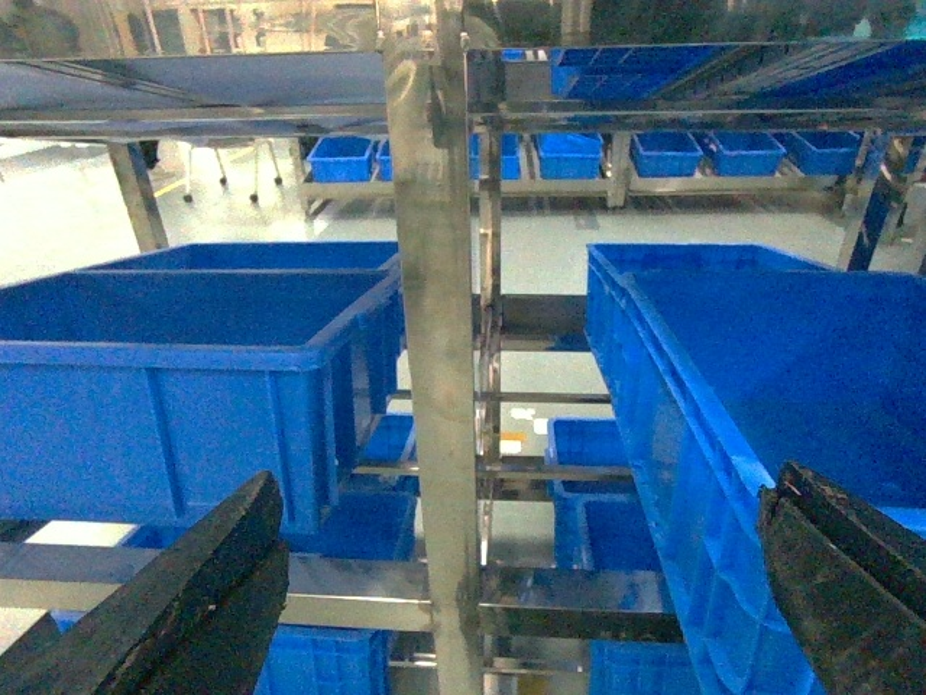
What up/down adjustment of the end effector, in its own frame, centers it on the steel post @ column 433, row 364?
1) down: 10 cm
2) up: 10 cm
1

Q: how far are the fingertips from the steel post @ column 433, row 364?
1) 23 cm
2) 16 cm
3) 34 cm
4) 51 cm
1

